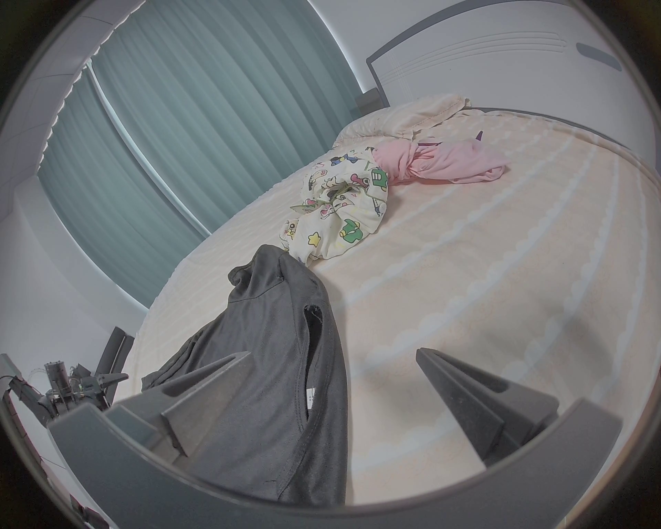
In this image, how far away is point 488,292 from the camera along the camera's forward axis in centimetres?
13.3

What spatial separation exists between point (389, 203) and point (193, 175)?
161.1 cm

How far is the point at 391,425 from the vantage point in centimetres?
10.5

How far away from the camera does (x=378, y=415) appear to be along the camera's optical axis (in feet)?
0.379

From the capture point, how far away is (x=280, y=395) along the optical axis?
16.1 cm

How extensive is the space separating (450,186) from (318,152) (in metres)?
1.379

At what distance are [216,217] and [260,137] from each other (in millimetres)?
777

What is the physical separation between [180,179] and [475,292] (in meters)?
1.847

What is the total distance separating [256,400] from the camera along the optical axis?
0.166 m

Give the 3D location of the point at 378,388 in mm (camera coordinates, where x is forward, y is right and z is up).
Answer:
(132, 41, -106)

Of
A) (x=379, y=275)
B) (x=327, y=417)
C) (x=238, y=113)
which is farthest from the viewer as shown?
(x=238, y=113)

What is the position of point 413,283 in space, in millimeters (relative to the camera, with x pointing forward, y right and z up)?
(181, 90, -20)

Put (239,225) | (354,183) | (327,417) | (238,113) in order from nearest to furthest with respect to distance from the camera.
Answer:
1. (327,417)
2. (354,183)
3. (239,225)
4. (238,113)

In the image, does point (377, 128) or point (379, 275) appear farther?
point (377, 128)

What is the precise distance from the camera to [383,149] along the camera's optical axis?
0.306 meters

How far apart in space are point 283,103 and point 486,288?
5.296 feet

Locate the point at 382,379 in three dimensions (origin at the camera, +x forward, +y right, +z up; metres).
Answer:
(0.135, 0.046, -0.099)

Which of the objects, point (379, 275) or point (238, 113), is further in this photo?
point (238, 113)

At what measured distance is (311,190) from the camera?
0.365m

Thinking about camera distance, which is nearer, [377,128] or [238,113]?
[377,128]

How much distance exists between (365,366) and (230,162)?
63.28 inches

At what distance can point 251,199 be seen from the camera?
1.417 meters

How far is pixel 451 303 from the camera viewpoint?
0.481 ft
